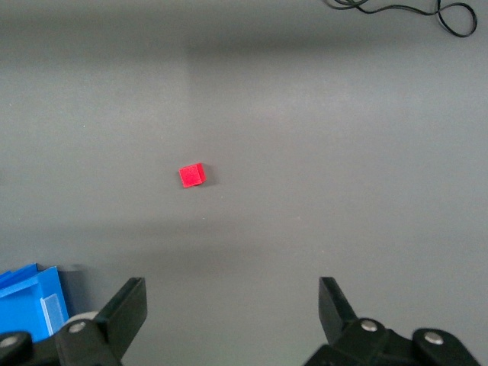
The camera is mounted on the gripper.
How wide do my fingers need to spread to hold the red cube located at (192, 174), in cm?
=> 4.3 cm, roughly.
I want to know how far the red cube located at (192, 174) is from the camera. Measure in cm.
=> It's about 55.2 cm away.
